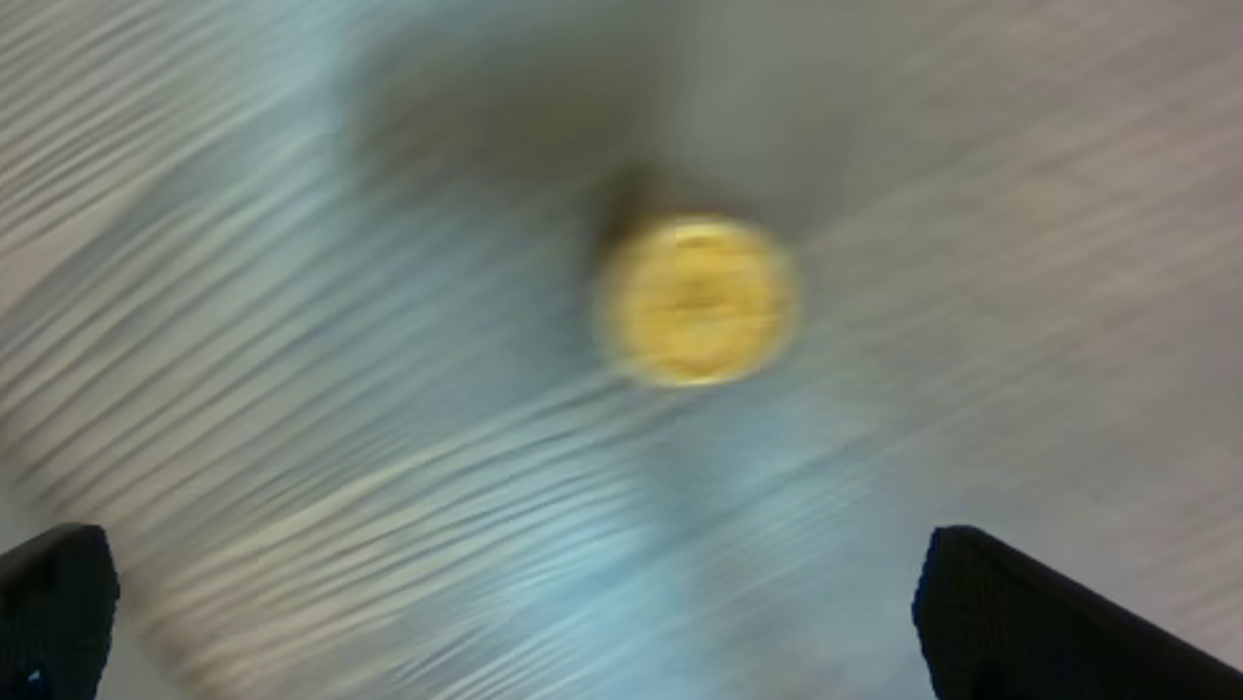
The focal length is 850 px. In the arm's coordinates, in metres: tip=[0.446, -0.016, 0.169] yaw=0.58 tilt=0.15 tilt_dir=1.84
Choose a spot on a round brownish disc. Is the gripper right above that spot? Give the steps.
Round brownish disc: at (698, 286)
Going straight down, the gripper lands at: (478, 217)
Offset right in the image ≈ 0.063 m
Offset up in the image ≈ -0.015 m
Image right, in the arm's axes = (cos(yaw), sin(yaw)) = (cos(0.58), sin(0.58)) = (0.836, 0.548)
Image up, in the arm's axes = (-sin(yaw), cos(yaw)) = (-0.548, 0.836)
Move = offset right · image right + offset up · image up = 0.063 · (0.836, 0.548) + (-0.015) · (-0.548, 0.836) = (0.061, 0.022) m
Goal = tip + move = (0.446, -0.016) + (0.061, 0.022) = (0.507, 0.006) m
Length of the move = √(0.061² + 0.022²) = 0.065 m
Lined up (within 0.02 m)? 0.065 ≥ 0.02, so no
